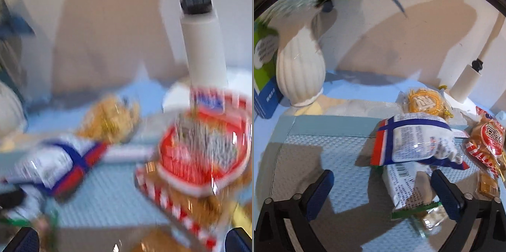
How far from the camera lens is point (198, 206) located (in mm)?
143

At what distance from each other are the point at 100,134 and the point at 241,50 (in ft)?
0.760

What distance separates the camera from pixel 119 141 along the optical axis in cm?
25.2

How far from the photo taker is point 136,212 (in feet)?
0.620

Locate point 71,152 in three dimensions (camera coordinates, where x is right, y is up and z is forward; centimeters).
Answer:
(-5.4, -2.6, 22.4)

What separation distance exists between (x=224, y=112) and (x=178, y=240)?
104 millimetres

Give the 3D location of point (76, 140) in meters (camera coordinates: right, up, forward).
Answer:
(-0.052, -0.015, 0.238)

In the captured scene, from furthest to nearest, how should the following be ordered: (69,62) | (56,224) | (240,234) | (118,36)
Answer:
1. (69,62)
2. (118,36)
3. (56,224)
4. (240,234)

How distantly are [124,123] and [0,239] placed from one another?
0.646ft

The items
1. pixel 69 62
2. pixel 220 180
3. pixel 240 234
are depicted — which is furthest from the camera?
pixel 69 62

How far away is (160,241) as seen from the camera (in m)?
0.151

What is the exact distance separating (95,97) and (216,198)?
1.024ft

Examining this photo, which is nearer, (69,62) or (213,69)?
(213,69)

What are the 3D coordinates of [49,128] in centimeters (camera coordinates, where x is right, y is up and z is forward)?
(-13.0, -0.1, 37.9)

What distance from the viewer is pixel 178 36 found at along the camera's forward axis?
320mm

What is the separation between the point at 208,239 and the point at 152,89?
0.265 m

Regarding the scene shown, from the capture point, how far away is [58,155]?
0.221 meters

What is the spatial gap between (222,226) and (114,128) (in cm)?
15.3

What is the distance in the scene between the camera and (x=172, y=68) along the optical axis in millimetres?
360

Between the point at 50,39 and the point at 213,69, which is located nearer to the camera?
the point at 213,69

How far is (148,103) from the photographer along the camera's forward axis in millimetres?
334

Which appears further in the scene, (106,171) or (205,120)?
(106,171)

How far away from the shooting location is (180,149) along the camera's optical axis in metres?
0.166
